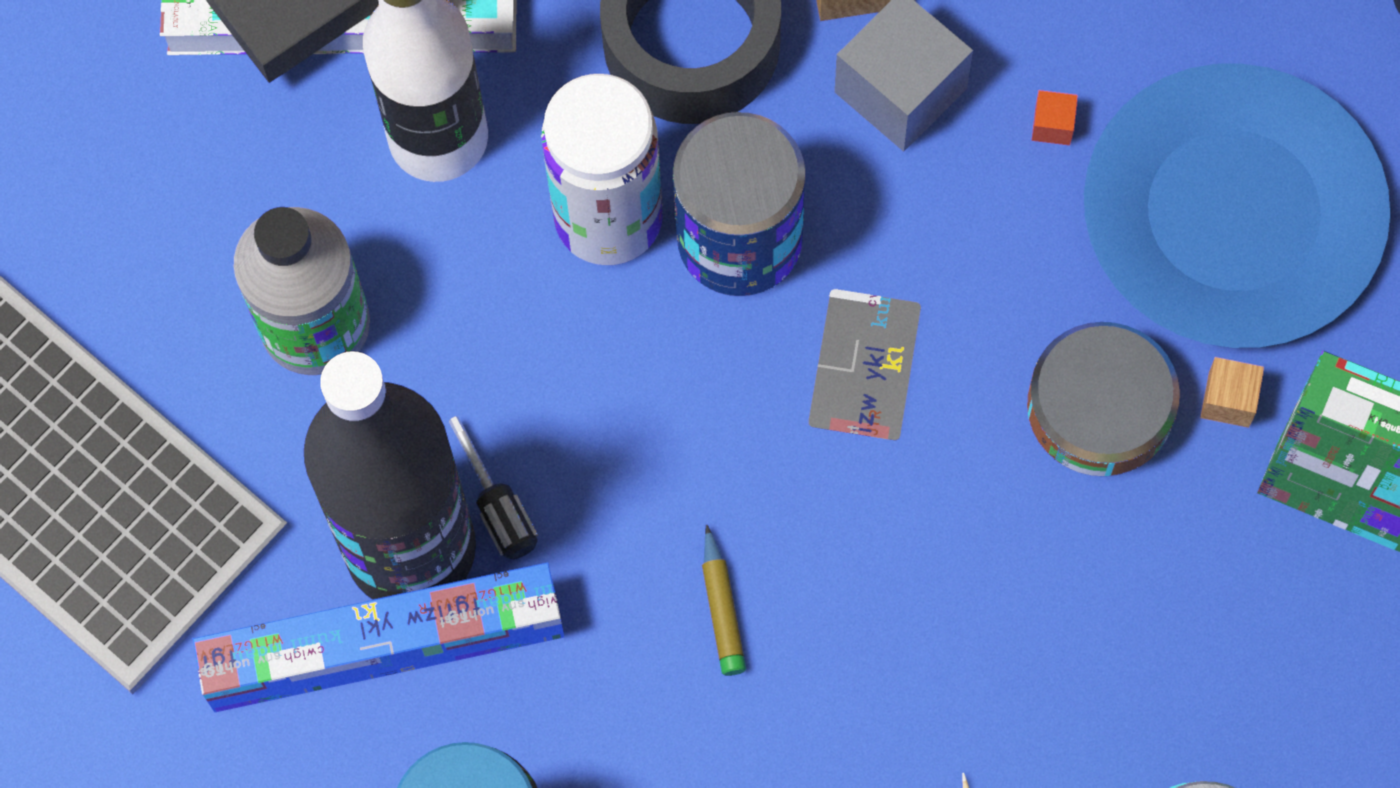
- the jar located at 603,169 ↔ the cube located at 1232,392 distance: 0.4 metres.
- the point at 768,73 ↔ the screwdriver located at 499,506 distance: 0.3 metres.
- the point at 203,563 ↔ the marker located at 722,608 distance: 0.3 metres.
- the point at 353,143 ↔ the point at 190,566 distance: 0.3 metres.
